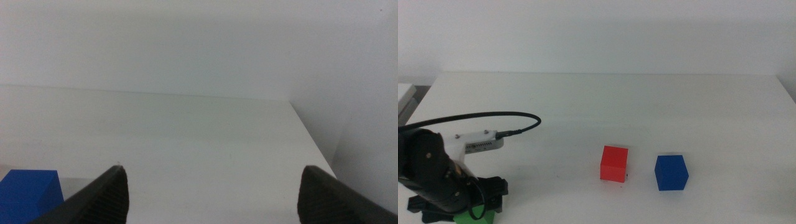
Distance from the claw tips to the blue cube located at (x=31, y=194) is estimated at 236 millimeters.
